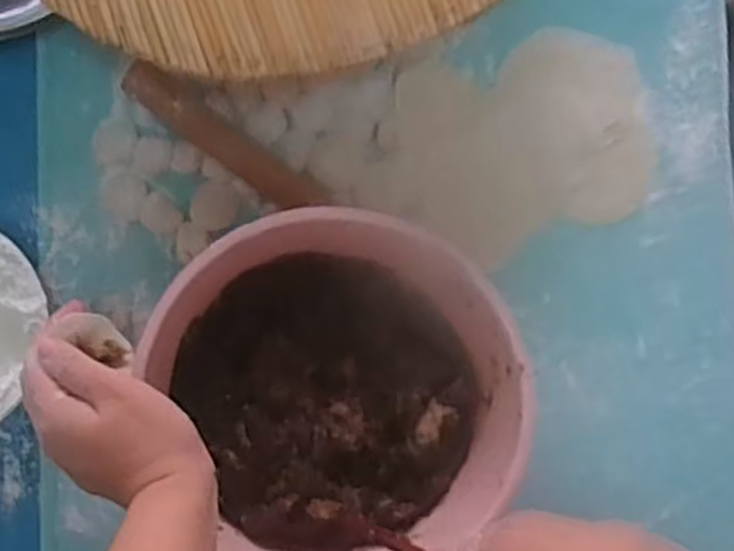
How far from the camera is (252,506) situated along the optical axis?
0.498 metres

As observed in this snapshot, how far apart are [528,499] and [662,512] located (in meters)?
0.084

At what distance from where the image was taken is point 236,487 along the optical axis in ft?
1.637

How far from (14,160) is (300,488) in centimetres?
29.5

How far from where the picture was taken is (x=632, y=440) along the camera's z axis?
1.973ft

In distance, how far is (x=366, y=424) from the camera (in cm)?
52.5

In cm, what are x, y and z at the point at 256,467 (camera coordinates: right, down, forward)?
(-6.7, 11.5, 50.1)

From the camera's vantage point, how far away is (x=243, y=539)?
50.0 centimetres

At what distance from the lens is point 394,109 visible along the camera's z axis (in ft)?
1.939

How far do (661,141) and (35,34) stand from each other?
1.412 feet

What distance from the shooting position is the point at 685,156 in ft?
2.089

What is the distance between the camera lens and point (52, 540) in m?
0.519

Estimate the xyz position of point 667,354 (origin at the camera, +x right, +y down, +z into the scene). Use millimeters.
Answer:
(189, 54, 615)

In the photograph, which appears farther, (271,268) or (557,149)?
(557,149)

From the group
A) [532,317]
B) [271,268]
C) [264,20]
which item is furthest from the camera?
[532,317]

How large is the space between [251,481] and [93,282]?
17.5 centimetres

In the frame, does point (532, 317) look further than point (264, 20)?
Yes

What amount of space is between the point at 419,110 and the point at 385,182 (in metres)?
0.058

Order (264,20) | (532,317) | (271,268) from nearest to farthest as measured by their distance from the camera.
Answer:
1. (264,20)
2. (271,268)
3. (532,317)

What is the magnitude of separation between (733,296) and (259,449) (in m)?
0.341

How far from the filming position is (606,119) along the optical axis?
0.626 metres

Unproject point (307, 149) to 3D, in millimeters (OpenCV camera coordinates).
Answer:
(-43, -83, 577)

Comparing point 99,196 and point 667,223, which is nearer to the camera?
point 99,196
